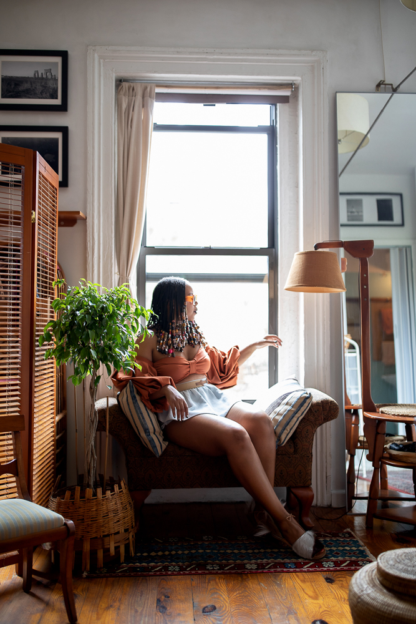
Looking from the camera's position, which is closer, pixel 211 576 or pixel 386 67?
pixel 211 576

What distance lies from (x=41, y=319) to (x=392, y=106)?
261cm

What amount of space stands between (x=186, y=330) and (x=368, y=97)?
198cm

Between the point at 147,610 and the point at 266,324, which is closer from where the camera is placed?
the point at 147,610

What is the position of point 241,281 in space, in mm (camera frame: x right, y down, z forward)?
(241, -221, 3234)

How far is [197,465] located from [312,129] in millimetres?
2272

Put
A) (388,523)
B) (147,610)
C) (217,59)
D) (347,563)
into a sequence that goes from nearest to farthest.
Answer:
(147,610) < (347,563) < (388,523) < (217,59)

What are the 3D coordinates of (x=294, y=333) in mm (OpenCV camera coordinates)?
(603, 150, 3139)

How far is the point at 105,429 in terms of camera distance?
2.38 meters

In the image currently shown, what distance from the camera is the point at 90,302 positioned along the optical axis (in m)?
2.05

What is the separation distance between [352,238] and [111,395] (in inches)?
73.0

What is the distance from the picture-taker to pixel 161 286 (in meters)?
2.66

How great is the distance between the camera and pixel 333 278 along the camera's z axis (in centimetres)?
258

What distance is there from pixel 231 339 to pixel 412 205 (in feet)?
4.88

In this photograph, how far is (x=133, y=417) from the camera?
2.34m

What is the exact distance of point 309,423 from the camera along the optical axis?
2.44 meters

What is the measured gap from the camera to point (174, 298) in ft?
8.66

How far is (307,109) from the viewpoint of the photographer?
120 inches

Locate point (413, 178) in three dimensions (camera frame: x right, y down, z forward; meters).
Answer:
(1.33, -0.87, 2.92)

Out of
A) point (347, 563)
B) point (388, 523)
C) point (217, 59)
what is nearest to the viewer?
point (347, 563)

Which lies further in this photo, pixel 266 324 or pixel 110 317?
pixel 266 324

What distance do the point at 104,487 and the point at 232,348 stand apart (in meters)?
1.17

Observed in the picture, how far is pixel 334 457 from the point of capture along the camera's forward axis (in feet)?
9.70
